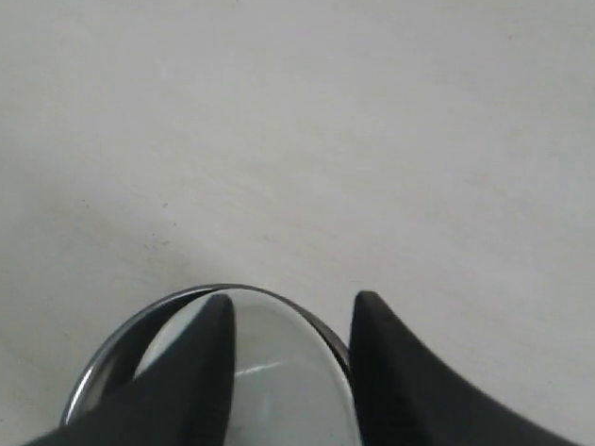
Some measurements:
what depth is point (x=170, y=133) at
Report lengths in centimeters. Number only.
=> 35.4
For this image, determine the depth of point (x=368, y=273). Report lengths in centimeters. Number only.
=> 28.8
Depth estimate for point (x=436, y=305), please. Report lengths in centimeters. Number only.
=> 27.5
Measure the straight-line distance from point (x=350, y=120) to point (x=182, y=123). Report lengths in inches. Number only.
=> 5.1
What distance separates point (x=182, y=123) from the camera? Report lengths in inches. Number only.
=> 14.0
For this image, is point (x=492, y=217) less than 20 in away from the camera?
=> Yes.
